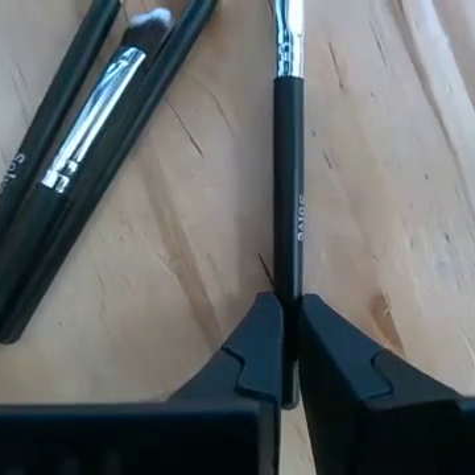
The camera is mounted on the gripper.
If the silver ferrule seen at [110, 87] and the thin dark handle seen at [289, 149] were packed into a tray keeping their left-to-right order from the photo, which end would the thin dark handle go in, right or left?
right

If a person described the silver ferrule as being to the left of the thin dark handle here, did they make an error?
no

